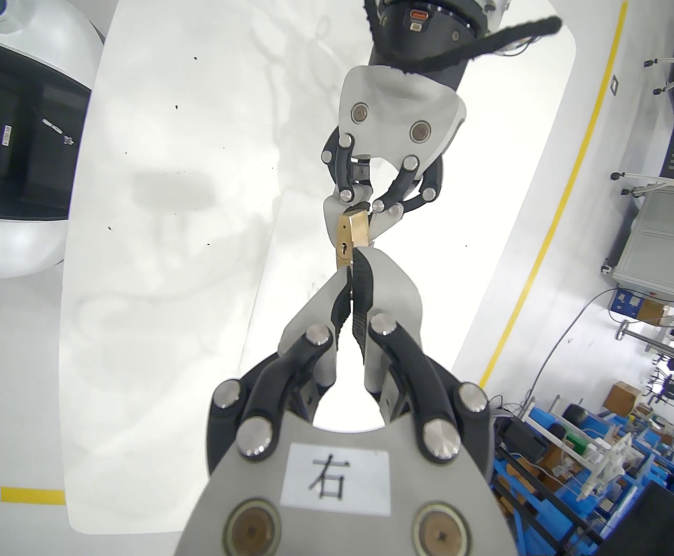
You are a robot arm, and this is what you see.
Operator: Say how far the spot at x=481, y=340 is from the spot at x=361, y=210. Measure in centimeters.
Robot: Straight line: 201.9 centimeters.
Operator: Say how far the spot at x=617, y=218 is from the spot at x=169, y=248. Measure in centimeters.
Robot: Straight line: 349.1 centimeters.
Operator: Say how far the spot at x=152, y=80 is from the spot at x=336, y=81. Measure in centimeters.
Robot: Straight line: 18.3 centimeters.
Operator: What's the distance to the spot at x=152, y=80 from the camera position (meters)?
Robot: 0.215 meters or so.
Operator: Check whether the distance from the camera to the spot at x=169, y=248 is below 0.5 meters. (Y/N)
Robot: Y
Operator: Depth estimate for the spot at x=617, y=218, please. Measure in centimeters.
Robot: The depth is 228.7 centimeters.
